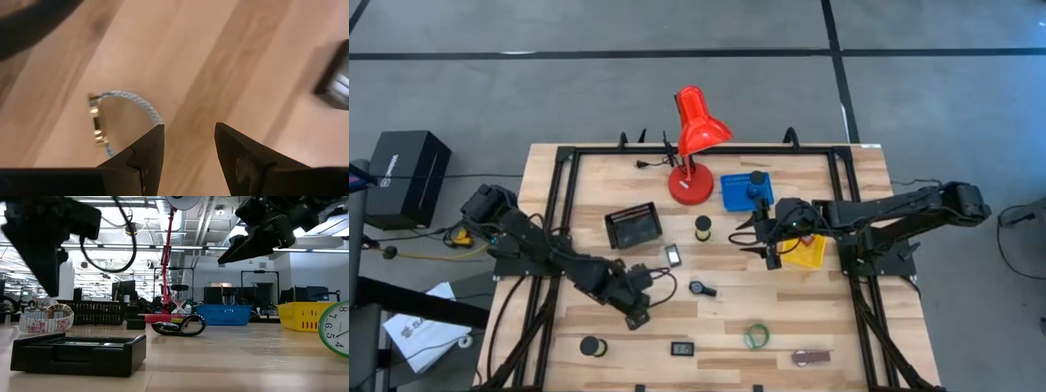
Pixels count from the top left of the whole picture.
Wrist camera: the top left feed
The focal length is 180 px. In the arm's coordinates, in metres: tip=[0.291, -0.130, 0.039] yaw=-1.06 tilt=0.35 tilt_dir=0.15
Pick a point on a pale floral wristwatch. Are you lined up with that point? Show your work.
Pale floral wristwatch: at (118, 121)
Going straight down, the gripper lands at: (179, 119)
Offset right in the picture ≈ -0.054 m
Offset up in the picture ≈ -0.001 m
Picture right, in the arm's axes = (cos(yaw), sin(yaw)) = (cos(-1.06), sin(-1.06)) = (0.489, -0.872)
Picture up, in the arm's axes = (-sin(yaw), cos(yaw)) = (0.872, 0.489)
Move = offset right × picture right + offset up × picture up = -0.054 × (0.489, -0.872) + (-0.001) × (0.872, 0.489) = (-0.027, 0.047) m
New position = tip + move = (0.291, -0.130) + (-0.027, 0.047) = (0.264, -0.083) m
Distance to move = √((-0.027)² + 0.047²) = 0.054 m
Lined up (within 0.02 m)? 0.054 ≥ 0.02, so no
